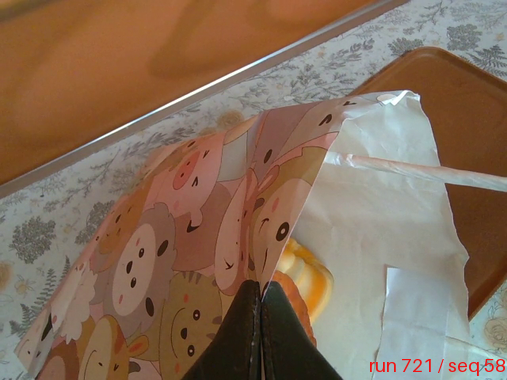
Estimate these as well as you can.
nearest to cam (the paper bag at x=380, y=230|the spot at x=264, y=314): The spot at x=264, y=314.
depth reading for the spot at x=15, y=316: 0.344 metres.
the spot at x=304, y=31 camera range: 0.537 metres.
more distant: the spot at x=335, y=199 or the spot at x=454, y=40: The spot at x=454, y=40.
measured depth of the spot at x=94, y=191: 0.414 metres.
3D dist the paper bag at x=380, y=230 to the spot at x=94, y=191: 0.365 metres.
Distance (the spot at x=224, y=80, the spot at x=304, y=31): 0.171 metres.
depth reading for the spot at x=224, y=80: 0.502 metres.
